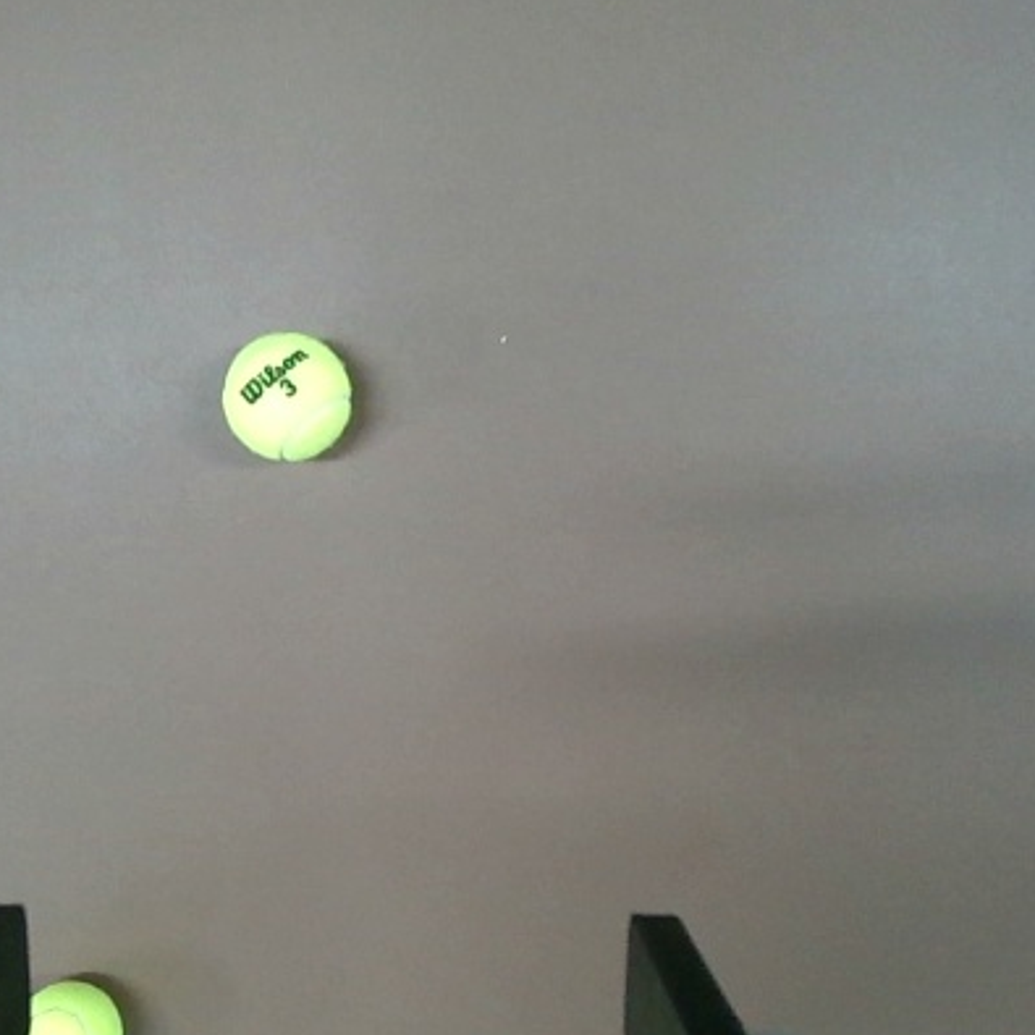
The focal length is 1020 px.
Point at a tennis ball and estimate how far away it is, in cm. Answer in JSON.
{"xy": [289, 381], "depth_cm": 52.0}
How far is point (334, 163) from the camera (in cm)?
56.0
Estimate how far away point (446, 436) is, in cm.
58.2
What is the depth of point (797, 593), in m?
0.584
